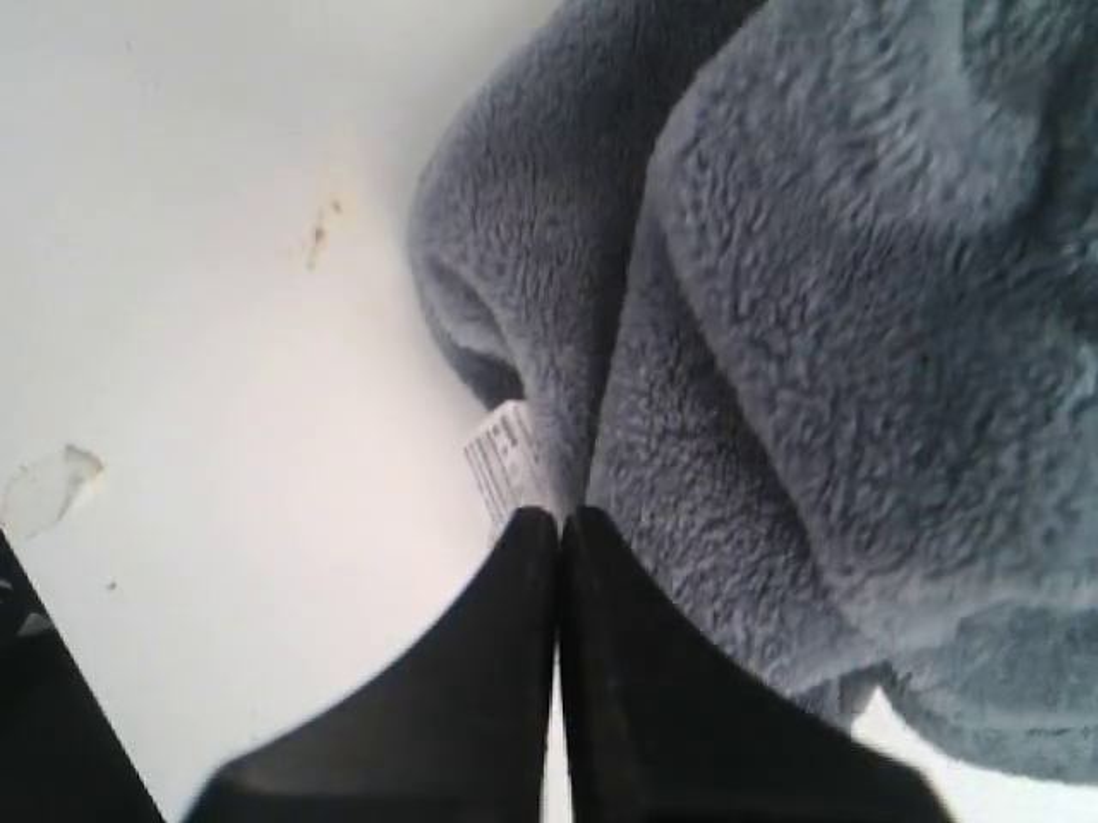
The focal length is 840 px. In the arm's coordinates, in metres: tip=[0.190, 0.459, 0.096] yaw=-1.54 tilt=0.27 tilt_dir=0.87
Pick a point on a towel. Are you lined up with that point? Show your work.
Towel: at (824, 309)
Where the gripper would land: (601, 507)
Error right in the picture ≈ 0.034 m
Error up in the picture ≈ 0.043 m
Picture right, in the arm's axes = (cos(yaw), sin(yaw)) = (cos(-1.54), sin(-1.54)) = (0.031, -1.000)
Picture up, in the arm's axes = (-sin(yaw), cos(yaw)) = (1.000, 0.031)
Move = error right × picture right + error up × picture up = 0.034 × (0.031, -1.000) + 0.043 × (1.000, 0.031) = (0.044, -0.033) m
Goal = tip + move = (0.190, 0.459) + (0.044, -0.033) = (0.234, 0.426) m
Length of the move = √(0.044² + (-0.033)²) = 0.055 m
Lined up (within 0.02 m)? 0.055 ≥ 0.02, so no
